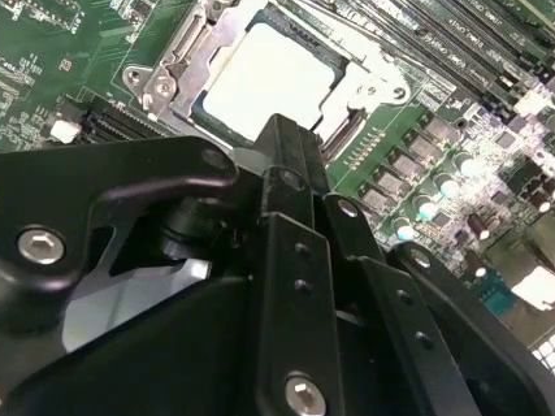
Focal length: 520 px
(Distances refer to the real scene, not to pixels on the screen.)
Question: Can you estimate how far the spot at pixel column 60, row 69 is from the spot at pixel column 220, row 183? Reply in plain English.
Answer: Measured point to point, the spot at pixel column 220, row 183 and the spot at pixel column 60, row 69 are 5.2 inches apart.

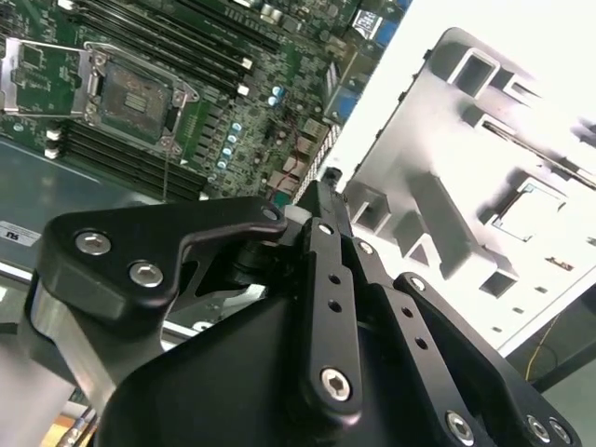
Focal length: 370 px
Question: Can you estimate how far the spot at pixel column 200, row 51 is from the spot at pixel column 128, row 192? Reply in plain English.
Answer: Measured point to point, the spot at pixel column 128, row 192 and the spot at pixel column 200, row 51 are 6.4 inches apart.

